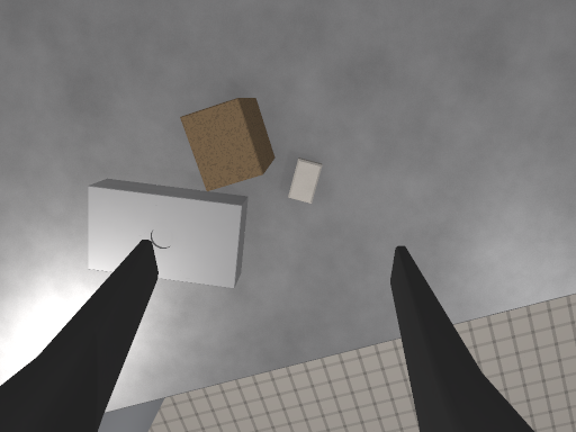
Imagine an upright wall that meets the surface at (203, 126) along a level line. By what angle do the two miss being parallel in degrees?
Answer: 90 deg
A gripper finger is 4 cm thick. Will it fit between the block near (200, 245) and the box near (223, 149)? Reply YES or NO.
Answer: NO
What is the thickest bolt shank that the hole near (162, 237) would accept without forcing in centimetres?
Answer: 2 cm
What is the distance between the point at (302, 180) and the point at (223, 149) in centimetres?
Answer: 10 cm
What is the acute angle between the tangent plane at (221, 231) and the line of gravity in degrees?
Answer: 90 deg
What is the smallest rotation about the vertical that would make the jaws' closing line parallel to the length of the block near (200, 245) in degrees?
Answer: 6 deg
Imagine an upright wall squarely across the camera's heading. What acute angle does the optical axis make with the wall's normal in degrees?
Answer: 75 deg
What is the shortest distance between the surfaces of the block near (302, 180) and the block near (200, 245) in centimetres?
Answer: 4 cm
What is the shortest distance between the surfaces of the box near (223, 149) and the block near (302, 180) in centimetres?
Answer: 2 cm
